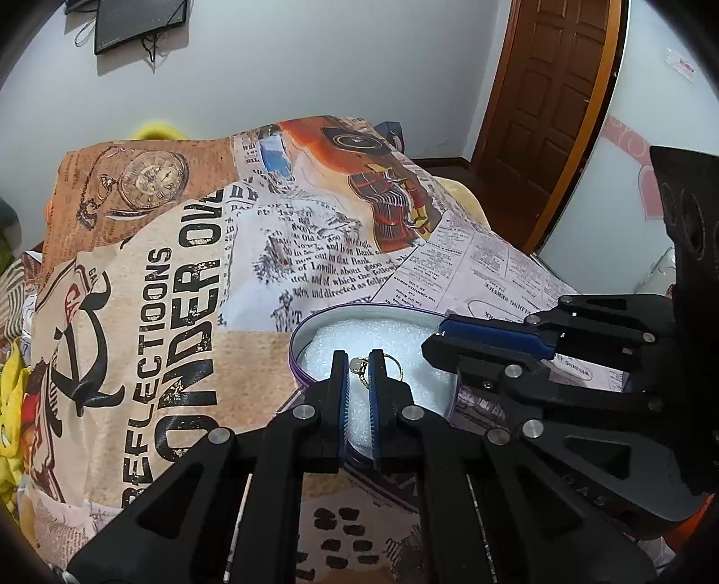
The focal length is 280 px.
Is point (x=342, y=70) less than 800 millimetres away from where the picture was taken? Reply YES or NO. NO
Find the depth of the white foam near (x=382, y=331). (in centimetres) 17.2 centimetres
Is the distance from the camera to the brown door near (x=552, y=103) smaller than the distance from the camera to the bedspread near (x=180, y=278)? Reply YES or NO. NO
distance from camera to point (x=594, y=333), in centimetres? 8.7 centimetres
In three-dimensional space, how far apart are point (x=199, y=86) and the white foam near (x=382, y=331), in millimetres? 1260 millimetres
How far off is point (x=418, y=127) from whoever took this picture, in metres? 1.545 metres
